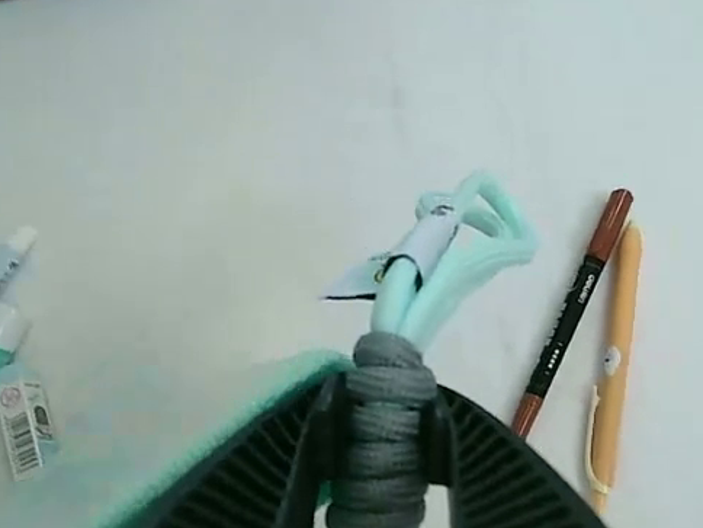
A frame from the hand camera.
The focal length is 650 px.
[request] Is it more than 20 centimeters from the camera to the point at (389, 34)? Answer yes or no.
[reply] yes
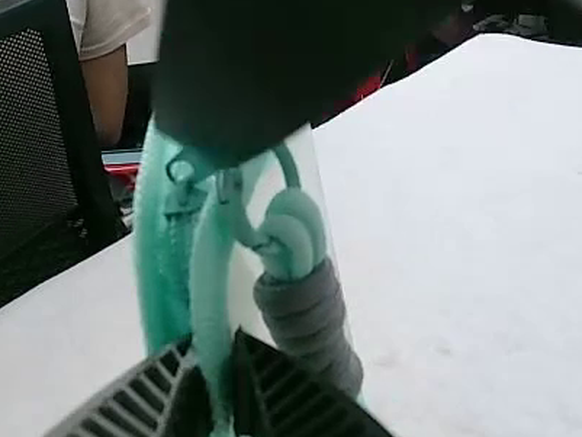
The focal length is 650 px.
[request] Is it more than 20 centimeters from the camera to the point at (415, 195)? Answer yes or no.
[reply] yes
